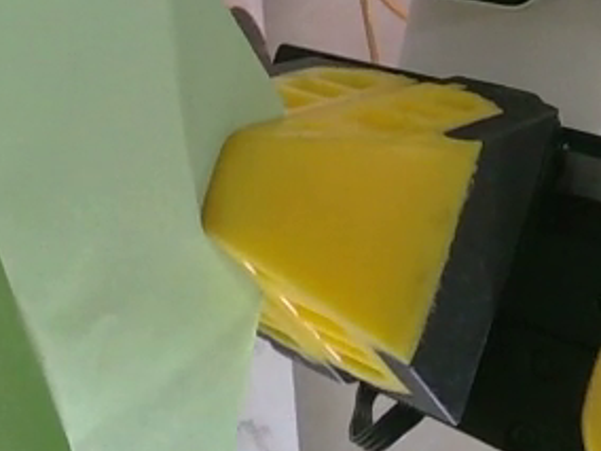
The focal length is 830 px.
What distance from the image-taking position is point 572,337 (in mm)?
168

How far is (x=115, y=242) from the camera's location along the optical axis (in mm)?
111

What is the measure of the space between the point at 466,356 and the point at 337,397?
24.89 inches

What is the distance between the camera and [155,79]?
10.7 centimetres

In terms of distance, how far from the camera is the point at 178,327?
0.12 m

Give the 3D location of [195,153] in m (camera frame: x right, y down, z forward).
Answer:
(-0.015, -0.010, 0.116)

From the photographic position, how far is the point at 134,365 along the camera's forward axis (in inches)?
4.75

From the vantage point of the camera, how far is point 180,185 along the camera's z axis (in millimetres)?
116

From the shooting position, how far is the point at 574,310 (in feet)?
0.55

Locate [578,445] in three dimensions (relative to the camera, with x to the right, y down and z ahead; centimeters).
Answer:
(5.1, 4.0, 16.3)

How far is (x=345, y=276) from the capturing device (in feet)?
0.39

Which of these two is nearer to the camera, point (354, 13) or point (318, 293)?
point (318, 293)

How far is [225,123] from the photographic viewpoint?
118 millimetres

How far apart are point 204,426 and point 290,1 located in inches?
27.09

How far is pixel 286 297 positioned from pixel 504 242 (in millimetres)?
42

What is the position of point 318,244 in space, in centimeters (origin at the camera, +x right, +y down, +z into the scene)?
(0.2, 0.2, 11.8)

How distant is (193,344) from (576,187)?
0.295 ft

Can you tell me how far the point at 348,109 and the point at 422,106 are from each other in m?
0.02

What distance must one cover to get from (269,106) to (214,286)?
0.094 ft
